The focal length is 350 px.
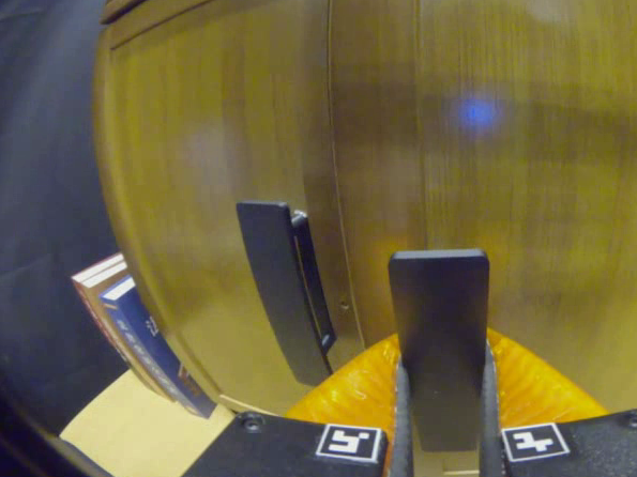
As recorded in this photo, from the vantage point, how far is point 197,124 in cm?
19.7

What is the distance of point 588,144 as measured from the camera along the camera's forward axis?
10.8 cm

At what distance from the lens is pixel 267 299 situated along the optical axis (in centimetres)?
20.0

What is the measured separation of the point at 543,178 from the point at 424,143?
5.7 cm

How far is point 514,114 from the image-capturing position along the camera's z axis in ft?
0.39

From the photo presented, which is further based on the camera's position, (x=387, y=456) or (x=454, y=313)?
(x=454, y=313)

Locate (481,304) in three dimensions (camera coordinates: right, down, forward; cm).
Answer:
(5.3, 2.6, 10.4)

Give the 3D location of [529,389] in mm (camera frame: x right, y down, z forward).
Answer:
(62, 59, 86)

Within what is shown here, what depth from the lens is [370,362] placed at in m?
0.12

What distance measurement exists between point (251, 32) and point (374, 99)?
0.284 feet

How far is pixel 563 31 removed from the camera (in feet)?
0.30

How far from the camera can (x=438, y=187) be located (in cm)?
14.6

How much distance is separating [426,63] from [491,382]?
146 millimetres

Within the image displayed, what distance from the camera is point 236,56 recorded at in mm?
164

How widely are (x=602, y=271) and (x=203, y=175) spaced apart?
240 mm

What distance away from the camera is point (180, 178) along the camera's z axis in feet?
0.73

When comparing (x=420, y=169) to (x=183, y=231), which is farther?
(x=183, y=231)

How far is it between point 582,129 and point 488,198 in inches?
2.23

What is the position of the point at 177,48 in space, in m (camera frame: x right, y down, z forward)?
(-0.107, -0.129, 0.182)

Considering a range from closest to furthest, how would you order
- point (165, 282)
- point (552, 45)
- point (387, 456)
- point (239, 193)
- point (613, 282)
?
point (387, 456) < point (552, 45) < point (613, 282) < point (239, 193) < point (165, 282)

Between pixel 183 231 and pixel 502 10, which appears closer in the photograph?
pixel 502 10

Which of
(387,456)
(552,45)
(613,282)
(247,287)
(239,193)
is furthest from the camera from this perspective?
(247,287)
